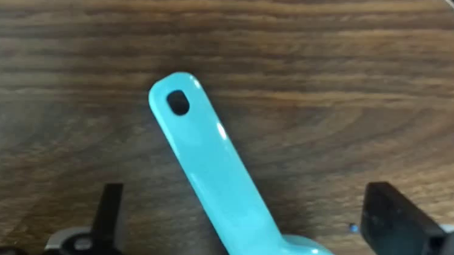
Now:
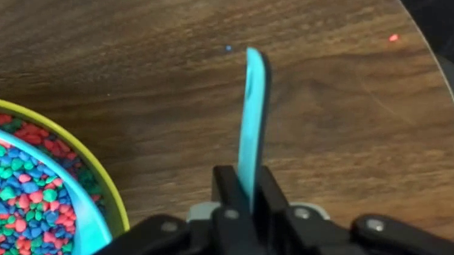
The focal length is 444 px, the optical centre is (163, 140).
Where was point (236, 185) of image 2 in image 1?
on the gripper
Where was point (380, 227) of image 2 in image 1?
on the gripper
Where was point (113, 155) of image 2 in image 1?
out of view
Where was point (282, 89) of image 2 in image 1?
out of view
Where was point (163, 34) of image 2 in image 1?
[277, 204]
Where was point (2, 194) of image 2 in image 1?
out of view
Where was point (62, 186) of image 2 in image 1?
out of view
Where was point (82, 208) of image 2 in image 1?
out of view
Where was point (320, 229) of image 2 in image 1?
on the gripper
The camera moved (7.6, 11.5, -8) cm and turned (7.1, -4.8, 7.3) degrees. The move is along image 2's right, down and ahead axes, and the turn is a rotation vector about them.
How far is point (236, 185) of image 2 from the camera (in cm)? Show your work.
Match in image 1: it moves with the camera, so can't triangulate
Depth by eye ≈ 15.1 cm
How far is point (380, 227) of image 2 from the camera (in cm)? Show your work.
Match in image 1: it moves with the camera, so can't triangulate
Depth by eye ≈ 11.9 cm
